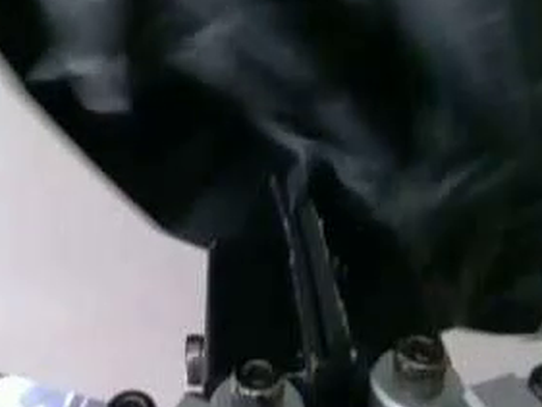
farther object (pixel x=70, y=232 | pixel x=170, y=346)	pixel x=170, y=346
farther object (pixel x=114, y=375 | pixel x=26, y=189)	pixel x=114, y=375
farther object (pixel x=110, y=382 | pixel x=6, y=236)	pixel x=110, y=382
est. distance pixel x=114, y=375 to pixel x=6, y=236 (metres)	0.17
sensor-to-pixel x=56, y=193 distance (metres)	0.46
pixel x=110, y=382–pixel x=56, y=193 distance (metres)	0.20
